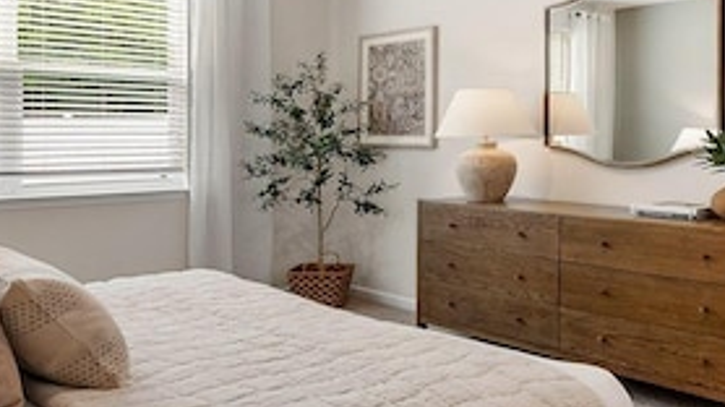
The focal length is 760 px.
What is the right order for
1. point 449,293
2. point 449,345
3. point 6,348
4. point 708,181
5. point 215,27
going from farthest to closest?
point 215,27, point 449,293, point 708,181, point 449,345, point 6,348

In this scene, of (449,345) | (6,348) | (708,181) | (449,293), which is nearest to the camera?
(6,348)

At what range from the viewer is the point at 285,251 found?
17.7 ft

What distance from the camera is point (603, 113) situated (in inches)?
150

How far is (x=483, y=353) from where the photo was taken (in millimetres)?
2024

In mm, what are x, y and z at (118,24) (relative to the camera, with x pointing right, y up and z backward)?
(-1444, 1086, -4695)

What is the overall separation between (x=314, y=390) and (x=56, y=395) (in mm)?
538

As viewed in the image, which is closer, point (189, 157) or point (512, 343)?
point (512, 343)

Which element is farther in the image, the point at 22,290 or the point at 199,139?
the point at 199,139

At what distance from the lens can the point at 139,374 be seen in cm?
189

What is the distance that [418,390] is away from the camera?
1735 mm

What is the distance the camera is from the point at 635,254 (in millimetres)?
3100

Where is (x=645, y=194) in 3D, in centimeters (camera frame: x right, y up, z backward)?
(141, 5, -365)

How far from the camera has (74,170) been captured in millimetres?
4602

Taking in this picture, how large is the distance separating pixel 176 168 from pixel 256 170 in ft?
1.63

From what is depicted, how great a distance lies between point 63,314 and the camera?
176 cm

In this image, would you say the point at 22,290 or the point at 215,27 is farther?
the point at 215,27

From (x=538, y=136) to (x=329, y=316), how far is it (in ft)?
7.07

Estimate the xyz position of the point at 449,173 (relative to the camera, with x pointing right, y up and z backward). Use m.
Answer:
(0.57, 0.20, -4.79)

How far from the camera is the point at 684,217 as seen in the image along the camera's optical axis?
3.07 meters

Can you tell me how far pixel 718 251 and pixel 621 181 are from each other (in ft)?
3.25

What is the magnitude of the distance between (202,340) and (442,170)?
2889mm

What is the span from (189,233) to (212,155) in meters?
0.51
